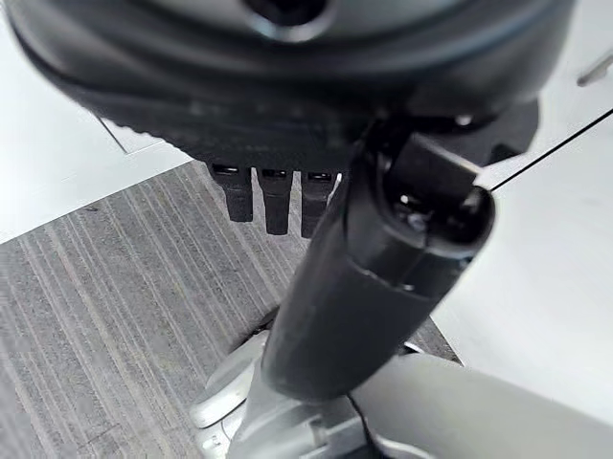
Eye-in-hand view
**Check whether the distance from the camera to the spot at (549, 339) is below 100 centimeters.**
yes

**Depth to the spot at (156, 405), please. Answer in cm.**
51.0 centimeters

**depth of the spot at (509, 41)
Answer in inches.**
1.6 inches

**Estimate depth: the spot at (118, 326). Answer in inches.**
20.7 inches

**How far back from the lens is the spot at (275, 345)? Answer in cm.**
7.8 centimeters

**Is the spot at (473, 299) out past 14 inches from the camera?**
yes

